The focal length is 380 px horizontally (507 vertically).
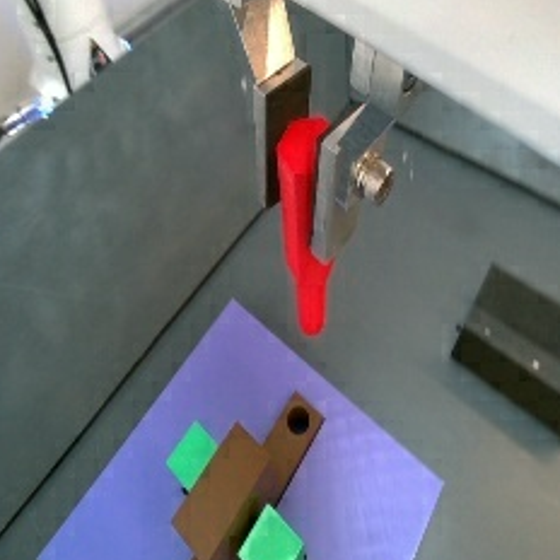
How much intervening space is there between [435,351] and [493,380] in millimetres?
59

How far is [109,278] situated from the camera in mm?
409

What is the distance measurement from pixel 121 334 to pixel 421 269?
1.158 feet

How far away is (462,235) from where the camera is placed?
0.48 m

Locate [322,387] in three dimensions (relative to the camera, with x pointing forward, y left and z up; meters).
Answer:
(0.341, -0.038, -0.073)

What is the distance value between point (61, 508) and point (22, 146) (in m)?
0.27

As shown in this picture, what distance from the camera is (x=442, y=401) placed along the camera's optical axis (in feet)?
1.25

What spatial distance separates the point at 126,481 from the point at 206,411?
3.05 inches

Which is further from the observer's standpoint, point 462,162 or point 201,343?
point 462,162

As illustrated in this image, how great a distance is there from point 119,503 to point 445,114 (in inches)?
21.36

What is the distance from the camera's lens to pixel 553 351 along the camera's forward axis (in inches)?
15.21

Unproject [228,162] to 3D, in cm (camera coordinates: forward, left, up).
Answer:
(48.8, 6.7, 11.3)

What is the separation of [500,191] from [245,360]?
1.286 feet

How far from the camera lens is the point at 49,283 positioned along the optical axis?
377 mm

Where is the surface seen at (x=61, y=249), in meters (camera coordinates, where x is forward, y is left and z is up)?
(0.384, 0.223, 0.023)

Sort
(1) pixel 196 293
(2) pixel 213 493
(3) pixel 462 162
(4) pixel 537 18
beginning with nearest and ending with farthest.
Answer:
(4) pixel 537 18 → (2) pixel 213 493 → (1) pixel 196 293 → (3) pixel 462 162

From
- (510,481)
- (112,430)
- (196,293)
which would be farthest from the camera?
(196,293)

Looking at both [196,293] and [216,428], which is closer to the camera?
[216,428]

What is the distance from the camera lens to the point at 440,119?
1.797ft

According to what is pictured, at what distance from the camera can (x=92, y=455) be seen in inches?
15.03

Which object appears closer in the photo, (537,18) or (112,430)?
(537,18)

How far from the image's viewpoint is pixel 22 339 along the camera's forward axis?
0.36 m

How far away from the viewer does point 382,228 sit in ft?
1.62
